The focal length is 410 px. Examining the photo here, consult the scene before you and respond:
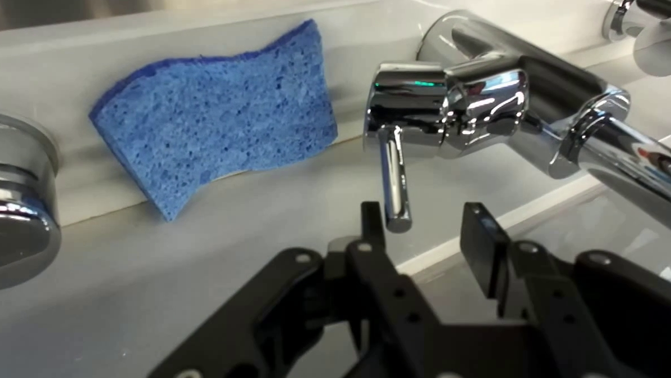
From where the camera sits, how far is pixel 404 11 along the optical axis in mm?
235

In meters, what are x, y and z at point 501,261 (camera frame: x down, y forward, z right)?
(0.023, 0.132, 0.054)

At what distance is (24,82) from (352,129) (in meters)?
0.17

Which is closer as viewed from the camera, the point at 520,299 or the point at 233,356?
the point at 233,356

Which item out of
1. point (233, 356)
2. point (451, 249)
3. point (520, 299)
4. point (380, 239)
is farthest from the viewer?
point (451, 249)

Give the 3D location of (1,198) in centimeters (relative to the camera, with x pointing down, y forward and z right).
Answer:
(0.3, 14.0, -11.1)

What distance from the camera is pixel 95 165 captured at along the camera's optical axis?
0.20m

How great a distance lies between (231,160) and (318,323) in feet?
0.39

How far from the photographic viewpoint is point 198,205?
0.23 m

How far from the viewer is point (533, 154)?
210mm

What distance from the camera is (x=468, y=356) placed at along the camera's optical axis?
0.08 meters

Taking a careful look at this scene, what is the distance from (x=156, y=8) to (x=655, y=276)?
211 millimetres

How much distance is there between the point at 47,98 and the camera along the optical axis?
6.77 inches

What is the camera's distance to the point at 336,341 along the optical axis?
185 millimetres

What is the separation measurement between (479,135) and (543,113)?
0.03 metres

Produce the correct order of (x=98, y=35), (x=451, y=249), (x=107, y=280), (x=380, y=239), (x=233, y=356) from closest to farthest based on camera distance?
(x=233, y=356) → (x=380, y=239) → (x=98, y=35) → (x=107, y=280) → (x=451, y=249)

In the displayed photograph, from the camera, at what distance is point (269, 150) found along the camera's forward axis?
0.22 meters

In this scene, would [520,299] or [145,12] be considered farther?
[145,12]

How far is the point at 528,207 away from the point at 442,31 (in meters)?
0.12

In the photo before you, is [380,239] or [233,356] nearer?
[233,356]

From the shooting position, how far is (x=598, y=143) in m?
0.19

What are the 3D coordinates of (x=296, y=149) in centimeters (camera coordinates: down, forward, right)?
(-2.2, 22.9, -2.2)
